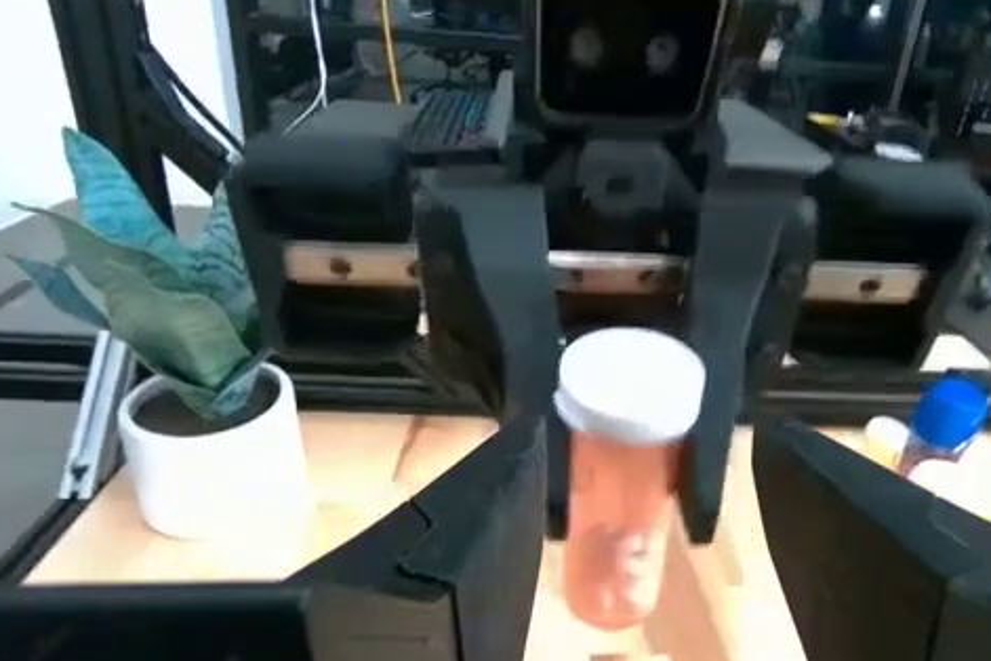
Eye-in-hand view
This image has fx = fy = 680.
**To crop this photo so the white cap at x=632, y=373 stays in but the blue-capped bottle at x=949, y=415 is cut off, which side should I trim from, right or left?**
right

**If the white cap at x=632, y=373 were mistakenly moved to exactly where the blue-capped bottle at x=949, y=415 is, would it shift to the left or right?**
right

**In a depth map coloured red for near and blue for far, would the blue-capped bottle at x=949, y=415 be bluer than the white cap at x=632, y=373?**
yes

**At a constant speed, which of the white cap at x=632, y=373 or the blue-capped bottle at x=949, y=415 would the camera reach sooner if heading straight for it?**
the white cap

